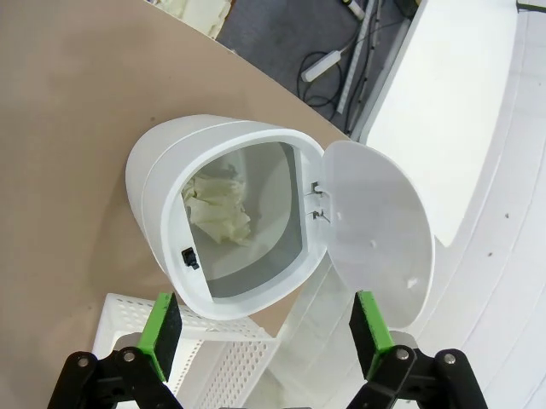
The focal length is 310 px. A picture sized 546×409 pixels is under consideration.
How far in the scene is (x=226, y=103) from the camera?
30.3cm

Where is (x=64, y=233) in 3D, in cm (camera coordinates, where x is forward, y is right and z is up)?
(24.7, -19.7, -2.2)

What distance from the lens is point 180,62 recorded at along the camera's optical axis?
0.856 feet

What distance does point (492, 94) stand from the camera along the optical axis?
0.737 m

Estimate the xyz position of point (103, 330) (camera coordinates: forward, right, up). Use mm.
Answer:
(290, -187, -132)

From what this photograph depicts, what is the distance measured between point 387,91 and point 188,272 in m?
0.415

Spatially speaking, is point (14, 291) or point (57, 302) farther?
point (57, 302)

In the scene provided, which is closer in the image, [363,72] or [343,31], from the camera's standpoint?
[343,31]

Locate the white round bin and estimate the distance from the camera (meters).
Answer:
[171,213], 0.167 meters

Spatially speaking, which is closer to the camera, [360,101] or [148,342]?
[148,342]

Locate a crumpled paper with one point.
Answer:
(218,213)

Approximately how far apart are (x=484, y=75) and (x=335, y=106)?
0.989m

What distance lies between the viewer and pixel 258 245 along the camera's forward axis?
297 millimetres

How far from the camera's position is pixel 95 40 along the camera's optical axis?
0.208m

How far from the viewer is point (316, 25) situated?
1.349 metres

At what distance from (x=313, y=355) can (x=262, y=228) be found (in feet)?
4.677

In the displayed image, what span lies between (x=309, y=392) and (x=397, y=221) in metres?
1.625

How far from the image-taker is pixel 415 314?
0.147m

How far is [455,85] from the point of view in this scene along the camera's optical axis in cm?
56.7
